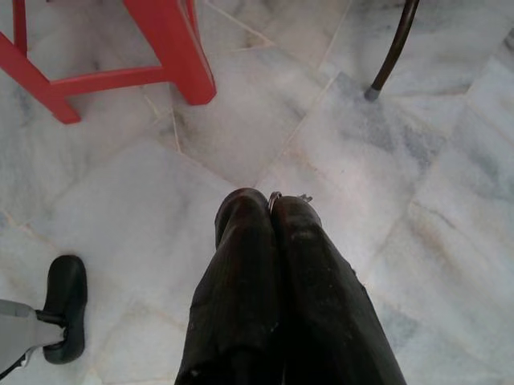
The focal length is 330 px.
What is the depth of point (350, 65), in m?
0.705
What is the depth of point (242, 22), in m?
0.723
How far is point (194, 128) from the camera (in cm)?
68.2
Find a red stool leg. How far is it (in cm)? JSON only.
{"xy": [163, 20], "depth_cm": 45.9}
